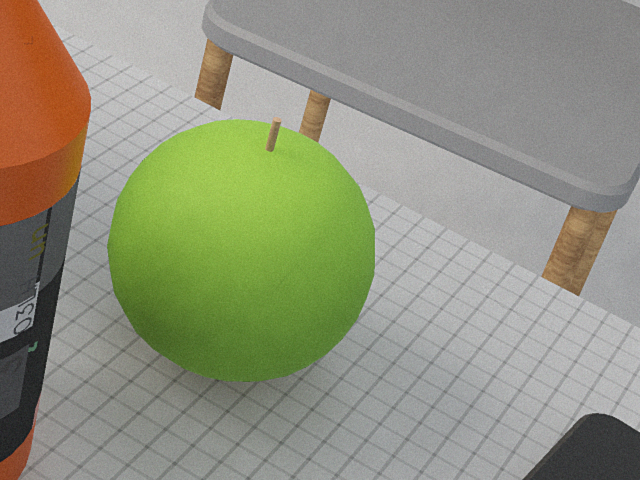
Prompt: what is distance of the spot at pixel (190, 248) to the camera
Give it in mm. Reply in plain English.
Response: By my estimate, the spot at pixel (190, 248) is 396 mm from the camera.

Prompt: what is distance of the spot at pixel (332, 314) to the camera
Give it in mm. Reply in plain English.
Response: The camera sees the spot at pixel (332, 314) at a depth of 410 mm.

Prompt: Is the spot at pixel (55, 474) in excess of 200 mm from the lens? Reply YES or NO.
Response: YES

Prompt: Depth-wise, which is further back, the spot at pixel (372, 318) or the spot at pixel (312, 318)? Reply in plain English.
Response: In terms of distance to the camera, between the spot at pixel (372, 318) and the spot at pixel (312, 318) the larger belongs to the spot at pixel (372, 318).

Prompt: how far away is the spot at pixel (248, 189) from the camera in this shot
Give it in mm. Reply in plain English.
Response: The scene depth at the spot at pixel (248, 189) is 399 mm.

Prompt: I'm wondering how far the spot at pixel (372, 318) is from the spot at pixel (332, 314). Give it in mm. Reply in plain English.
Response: distance from the spot at pixel (332, 314) to the spot at pixel (372, 318) is roughly 74 mm

